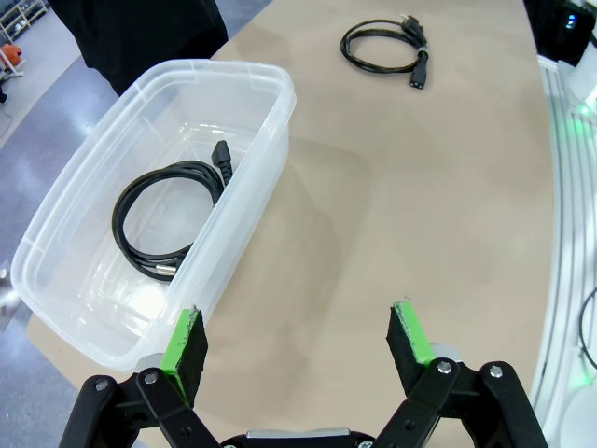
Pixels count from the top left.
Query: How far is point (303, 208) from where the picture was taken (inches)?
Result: 15.2 in, roughly.
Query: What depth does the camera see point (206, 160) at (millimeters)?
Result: Close to 425 mm.
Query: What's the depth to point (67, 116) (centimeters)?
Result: 204.1 cm or so.
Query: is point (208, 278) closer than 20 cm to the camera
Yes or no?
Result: No.
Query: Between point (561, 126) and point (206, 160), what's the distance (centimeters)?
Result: About 76.6 cm apart.
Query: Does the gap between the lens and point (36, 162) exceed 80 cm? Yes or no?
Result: Yes.
